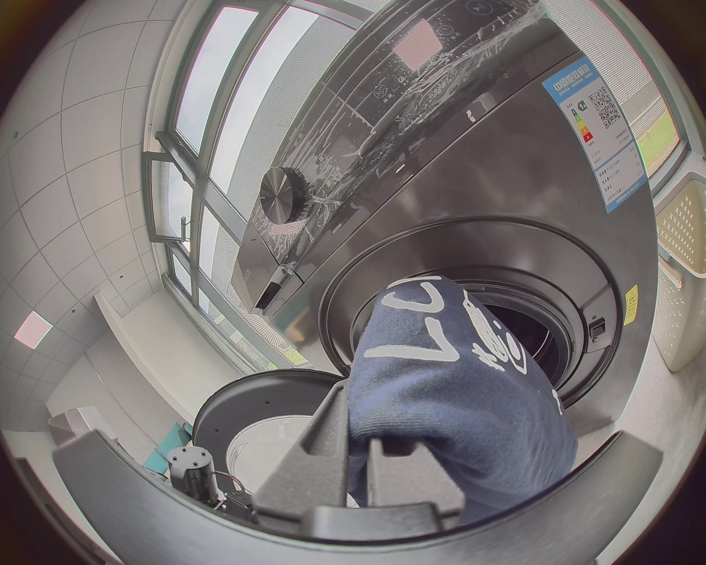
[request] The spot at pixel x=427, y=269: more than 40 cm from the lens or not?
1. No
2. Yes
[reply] 1.
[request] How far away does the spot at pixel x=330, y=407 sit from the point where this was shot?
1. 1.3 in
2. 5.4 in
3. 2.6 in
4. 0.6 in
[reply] 3.
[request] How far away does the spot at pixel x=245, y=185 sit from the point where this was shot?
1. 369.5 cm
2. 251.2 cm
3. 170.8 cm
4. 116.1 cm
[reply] 4.
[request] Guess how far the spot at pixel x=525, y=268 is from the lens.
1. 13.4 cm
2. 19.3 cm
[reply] 1.
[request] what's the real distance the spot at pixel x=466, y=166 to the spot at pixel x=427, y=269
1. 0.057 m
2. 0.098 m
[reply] 2.
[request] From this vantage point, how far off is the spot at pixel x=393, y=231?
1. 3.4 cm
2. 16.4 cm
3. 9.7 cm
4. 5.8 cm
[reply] 2.
